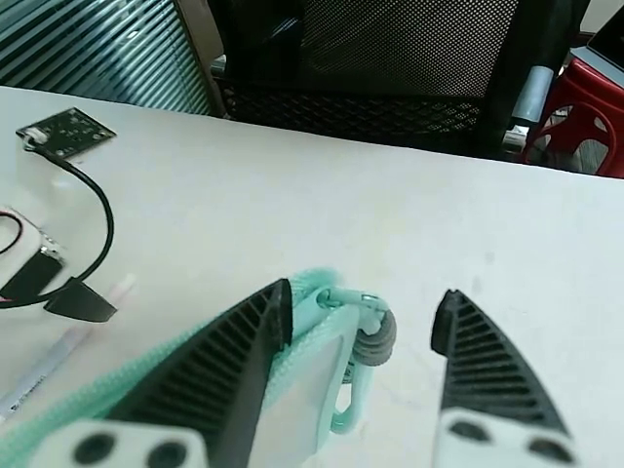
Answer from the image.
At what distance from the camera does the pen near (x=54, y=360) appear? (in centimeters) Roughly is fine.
That's 29 cm.

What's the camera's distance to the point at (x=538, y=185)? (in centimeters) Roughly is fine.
Its depth is about 36 cm.

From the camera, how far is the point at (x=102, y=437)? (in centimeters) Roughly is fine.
8 cm, roughly.

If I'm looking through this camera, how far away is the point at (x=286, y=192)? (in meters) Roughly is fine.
0.36 m from the camera.

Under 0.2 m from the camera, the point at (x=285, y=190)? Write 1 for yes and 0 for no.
0

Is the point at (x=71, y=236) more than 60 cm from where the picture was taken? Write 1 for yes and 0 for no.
0

